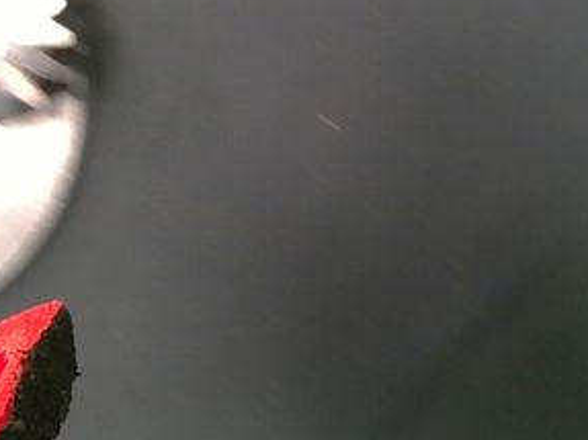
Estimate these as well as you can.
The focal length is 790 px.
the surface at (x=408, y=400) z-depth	22.1 centimetres
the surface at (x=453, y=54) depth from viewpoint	20.1 centimetres
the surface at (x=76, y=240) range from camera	20.9 centimetres
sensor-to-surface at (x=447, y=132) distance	20.5 centimetres
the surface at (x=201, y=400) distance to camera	22.1 centimetres
